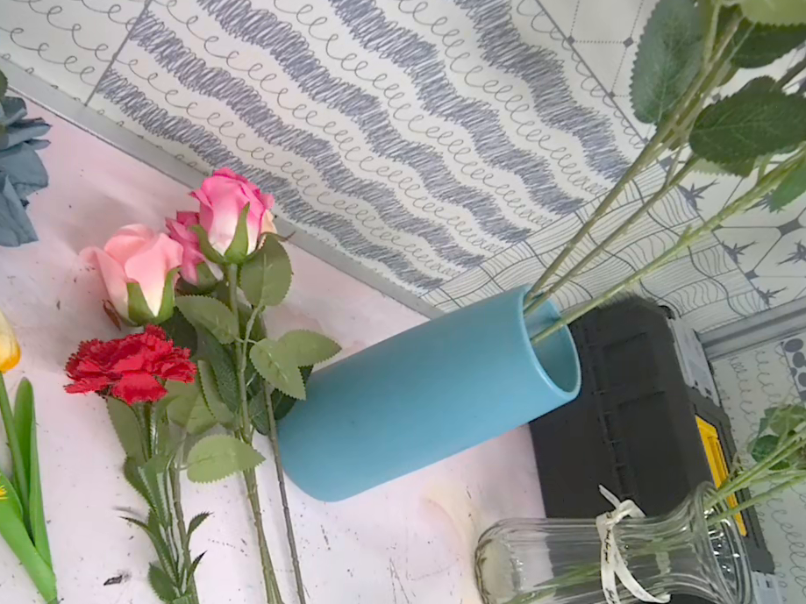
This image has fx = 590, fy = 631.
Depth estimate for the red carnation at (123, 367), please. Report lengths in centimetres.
Around 33.2 centimetres.
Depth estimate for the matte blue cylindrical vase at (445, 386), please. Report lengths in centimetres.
Around 36.1 centimetres.
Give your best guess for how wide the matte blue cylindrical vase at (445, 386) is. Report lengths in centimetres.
Around 8.2 centimetres.
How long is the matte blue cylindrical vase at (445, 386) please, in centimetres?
Around 21.8 centimetres.
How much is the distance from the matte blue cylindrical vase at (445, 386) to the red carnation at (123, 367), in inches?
Around 7.5 inches.
